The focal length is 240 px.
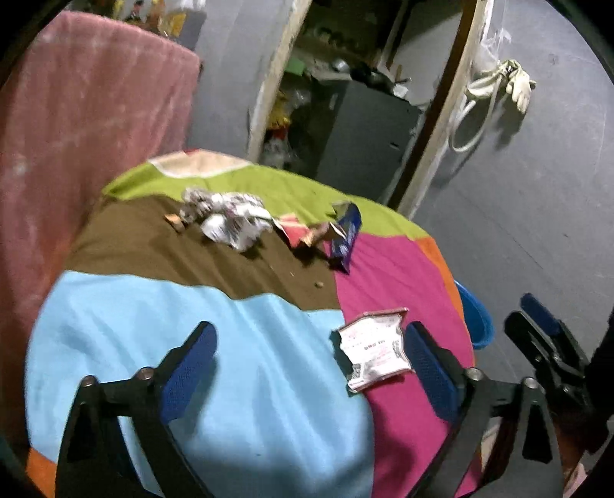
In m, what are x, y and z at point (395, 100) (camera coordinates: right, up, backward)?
(0.462, 0.834, -0.978)

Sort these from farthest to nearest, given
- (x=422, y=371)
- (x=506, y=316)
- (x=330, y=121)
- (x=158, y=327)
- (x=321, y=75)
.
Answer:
(x=321, y=75) > (x=330, y=121) > (x=506, y=316) > (x=158, y=327) > (x=422, y=371)

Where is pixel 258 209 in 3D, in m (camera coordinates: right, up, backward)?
(-0.047, 0.046, -0.215)

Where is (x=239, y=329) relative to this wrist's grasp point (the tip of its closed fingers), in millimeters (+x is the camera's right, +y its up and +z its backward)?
(-46, -14, -20)

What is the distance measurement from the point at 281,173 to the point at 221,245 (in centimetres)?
26.7

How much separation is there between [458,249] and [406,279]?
757 millimetres

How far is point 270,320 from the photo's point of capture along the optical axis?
161 millimetres

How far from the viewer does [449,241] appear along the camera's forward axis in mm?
880

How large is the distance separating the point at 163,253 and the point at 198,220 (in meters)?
0.066

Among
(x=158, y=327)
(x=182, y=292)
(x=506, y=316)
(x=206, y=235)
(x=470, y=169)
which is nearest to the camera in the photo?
(x=158, y=327)

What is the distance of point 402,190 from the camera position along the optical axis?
39.58 inches

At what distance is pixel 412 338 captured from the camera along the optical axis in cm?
9.9

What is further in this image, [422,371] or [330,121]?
[330,121]

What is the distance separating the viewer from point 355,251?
0.921 feet

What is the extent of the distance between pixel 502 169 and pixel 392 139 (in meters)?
0.663

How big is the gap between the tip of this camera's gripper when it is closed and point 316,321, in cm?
4.9

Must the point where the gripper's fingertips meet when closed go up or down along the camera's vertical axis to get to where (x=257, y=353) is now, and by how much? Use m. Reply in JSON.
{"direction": "down", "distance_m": 0.027}

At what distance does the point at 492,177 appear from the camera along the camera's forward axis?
66.2 centimetres

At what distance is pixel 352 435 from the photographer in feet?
0.354

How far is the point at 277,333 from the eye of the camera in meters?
0.156

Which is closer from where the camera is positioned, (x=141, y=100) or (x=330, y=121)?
(x=141, y=100)

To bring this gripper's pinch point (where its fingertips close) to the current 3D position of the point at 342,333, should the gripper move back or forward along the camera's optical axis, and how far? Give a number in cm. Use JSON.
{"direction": "forward", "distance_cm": 2.0}

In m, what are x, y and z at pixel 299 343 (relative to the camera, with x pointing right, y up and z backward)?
(-0.006, -0.058, -0.153)

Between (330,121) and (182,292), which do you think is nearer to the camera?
(182,292)

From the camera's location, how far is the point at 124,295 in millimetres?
130

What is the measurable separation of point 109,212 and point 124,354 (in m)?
0.158

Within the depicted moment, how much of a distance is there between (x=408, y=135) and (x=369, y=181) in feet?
1.225
